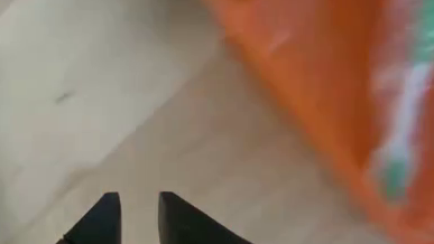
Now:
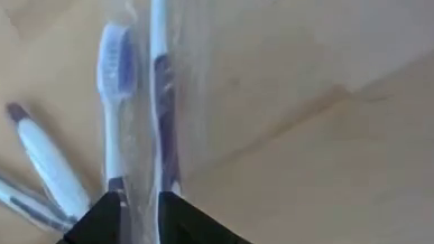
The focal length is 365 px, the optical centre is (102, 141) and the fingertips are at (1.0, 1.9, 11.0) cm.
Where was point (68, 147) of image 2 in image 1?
out of view
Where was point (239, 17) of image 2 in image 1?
[10, 125]
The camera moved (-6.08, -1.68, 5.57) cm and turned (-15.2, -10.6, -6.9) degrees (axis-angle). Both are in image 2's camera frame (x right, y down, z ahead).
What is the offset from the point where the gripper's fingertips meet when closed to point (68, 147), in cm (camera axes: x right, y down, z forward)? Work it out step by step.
Same point in image 1: out of view, so can't triangulate
Estimated depth ≈ 17.3 cm
Right of the camera = (x - centre x) · depth / focal length = (68 - 102) · 17.3 / 365 = -1.6 cm
Down from the camera = (y - centre y) · depth / focal length = (147 - 141) · 17.3 / 365 = 0.3 cm
Offset = (right, down, depth) - fingertips = (-1.6, 0.3, 17.3) - (1.0, 1.9, 11.0) = (-2.6, -1.6, 6.3) cm
Between the fingers? no
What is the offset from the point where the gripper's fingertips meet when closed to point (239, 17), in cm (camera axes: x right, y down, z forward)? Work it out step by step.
Same point in image 1: (10, 125)
Lens distortion: small
Without the rotation = (10, 125) rotated by (15.2, 10.6, 6.9) degrees = (85, 19)
Disparity in x = 85 - 239 = -154 px
Pixels from centre = 85 - 102 = -17 px
Depth = (focal length · move right - pixels from centre · move ahead) / disparity = (365 · (-6.08) - (-17) · 5.57) / (-154) = (-2219.2 - (-94.69)) / (-154) = -2124.51 / (-154) = 13.8 cm
Right of the camera = (x - centre x) · depth / focal length = (239 - 102) · 13.8 / 365 = 5.2 cm
Down from the camera = (y - centre y) · depth / focal length = (17 - 141) · 13.8 / 365 = -4.7 cm
Offset = (right, down, depth) - fingertips = (5.2, -4.7, 13.8) - (1.0, 1.9, 11.0) = (4.2, -6.6, 2.8) cm
Between the fingers? no
